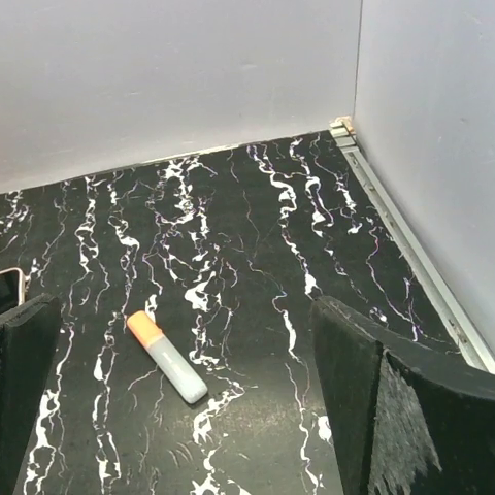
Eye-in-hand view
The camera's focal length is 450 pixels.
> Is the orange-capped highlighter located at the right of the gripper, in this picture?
No.
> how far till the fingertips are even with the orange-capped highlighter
Roughly 12.0 cm.
